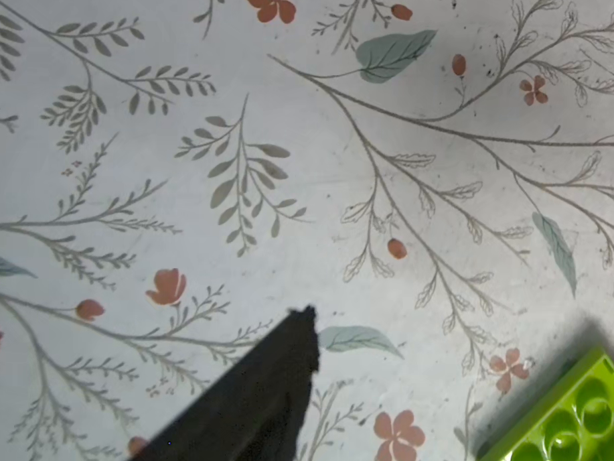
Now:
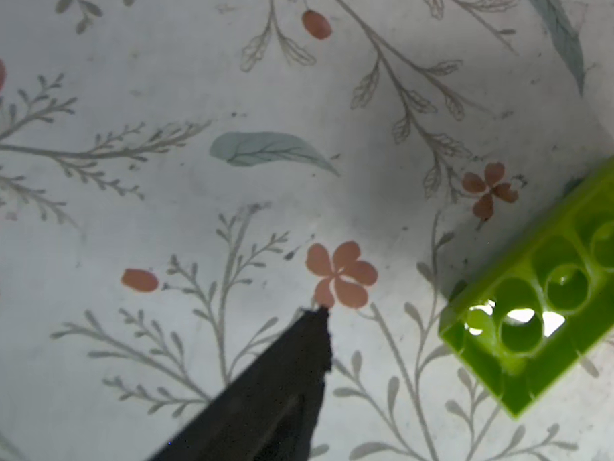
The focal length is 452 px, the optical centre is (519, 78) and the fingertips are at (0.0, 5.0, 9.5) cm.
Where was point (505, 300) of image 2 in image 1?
[520, 460]
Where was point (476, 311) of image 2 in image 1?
out of view
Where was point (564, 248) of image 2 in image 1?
[562, 419]
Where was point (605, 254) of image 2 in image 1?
[592, 423]
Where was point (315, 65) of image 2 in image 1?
[393, 277]
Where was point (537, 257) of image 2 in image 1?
[544, 426]
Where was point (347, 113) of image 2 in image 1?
[412, 311]
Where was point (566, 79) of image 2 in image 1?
[564, 285]
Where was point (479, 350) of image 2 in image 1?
out of view
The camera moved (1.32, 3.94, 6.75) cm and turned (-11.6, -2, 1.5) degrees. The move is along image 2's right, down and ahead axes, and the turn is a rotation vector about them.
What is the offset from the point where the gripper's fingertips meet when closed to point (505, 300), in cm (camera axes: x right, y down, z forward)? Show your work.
In image 1: (520, 460)
Lens distortion: small
Corrected for the turn = (520, 460) rotated by (11.6, 2, -1.5) degrees = (542, 324)
Parallax in x = 542 - 505 = 37 px
Pixels from centre = 542 - 519 = 23 px
Depth = (focal length · move right - pixels from centre · move ahead) / parallax = (452 · 1.32 - 23 · 6.75) / 37 = (596.64 - 155.25) / 37 = 441.39 / 37 = 11.9 cm
Right of the camera ≈ -0.4 cm
Down from the camera ≈ 5.5 cm
From the fingertips = (right, down, depth) - fingertips = (-0.4, 5.5, 11.9) - (0.0, 5.0, 9.5) = (-0.4, 0.5, 2.4) cm
Would the fingertips close on that exact spot? no
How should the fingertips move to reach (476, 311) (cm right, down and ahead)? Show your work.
In image 1: out of view, so can't triangulate
Depth by eye ≈ 11.9 cm
Right of the camera ≈ -1.1 cm
Down from the camera ≈ 5.8 cm
From the fingertips = (right, down, depth) - fingertips = (-1.1, 5.8, 11.9) - (0.0, 5.0, 9.5) = (-1.1, 0.8, 2.4) cm
Would the fingertips close on that exact spot? no
